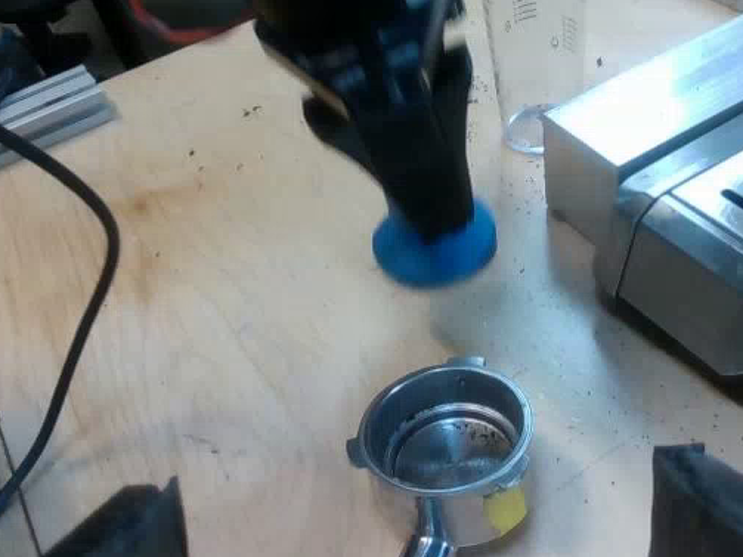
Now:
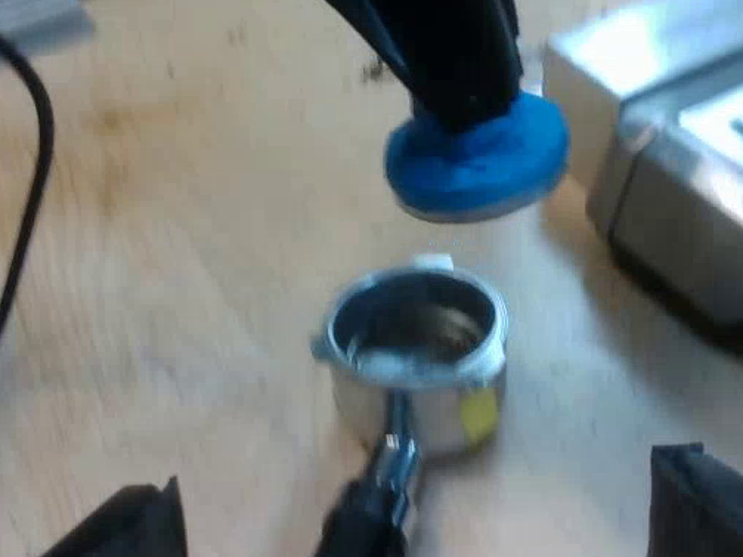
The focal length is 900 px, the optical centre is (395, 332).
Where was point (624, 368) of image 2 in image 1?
[638, 424]
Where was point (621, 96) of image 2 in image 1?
[618, 165]
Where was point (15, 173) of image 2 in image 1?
[55, 264]
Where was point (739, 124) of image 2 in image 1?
[730, 192]
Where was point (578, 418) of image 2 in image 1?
[598, 476]
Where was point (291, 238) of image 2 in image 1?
[317, 313]
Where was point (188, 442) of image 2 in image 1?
[236, 520]
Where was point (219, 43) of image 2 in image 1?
[235, 122]
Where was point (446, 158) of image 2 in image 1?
moved
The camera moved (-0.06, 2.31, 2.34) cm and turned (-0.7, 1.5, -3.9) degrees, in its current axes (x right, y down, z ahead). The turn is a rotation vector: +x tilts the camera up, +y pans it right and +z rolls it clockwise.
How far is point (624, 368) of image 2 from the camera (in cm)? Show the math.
In image 1: (638, 424)
Lens distortion: small
Corrected for the turn = (638, 424) rotated by (0.7, -1.5, 3.9) degrees = (606, 428)
Parallax in y = 428 - 368 = 60 px
Pixels from centre = 428 - 332 = 96 px
Depth = (focal length * move down - pixels from centre * move ahead) / parallax = (900 * 2.31 - 96 * 2.34) / 60 = (2079 - 224.64) / 60 = 1854.36 / 60 = 30.9 cm
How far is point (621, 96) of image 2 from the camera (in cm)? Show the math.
In image 1: (618, 165)
Lens distortion: small
Corrected for the turn = (618, 165) rotated by (0.7, -1.5, 3.9) degrees = (605, 169)
Parallax in y = 169 - 96 = 73 px
Pixels from centre = 169 - 332 = -163 px
Depth = (focal length * move down - pixels from centre * move ahead) / parallax = (900 * 2.31 - (-163) * 2.34) / 73 = (2079 - (-381.42)) / 73 = 2460.42 / 73 = 33.7 cm
